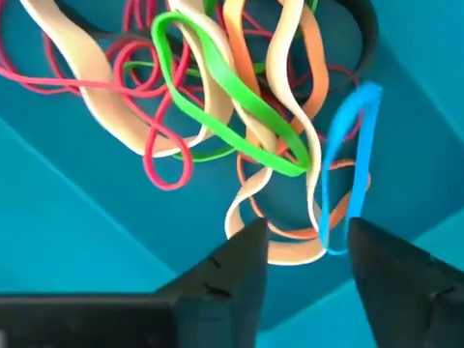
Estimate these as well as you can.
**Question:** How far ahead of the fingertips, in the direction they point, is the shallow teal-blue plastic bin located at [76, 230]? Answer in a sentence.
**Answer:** The gripper's remaining advance to be level with the shallow teal-blue plastic bin located at [76, 230] is 45mm.

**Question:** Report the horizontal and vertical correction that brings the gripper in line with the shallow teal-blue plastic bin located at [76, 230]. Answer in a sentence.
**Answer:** In its own frame, the gripper should go toward the shallow teal-blue plastic bin located at [76, 230] by 115mm left and 27mm down.

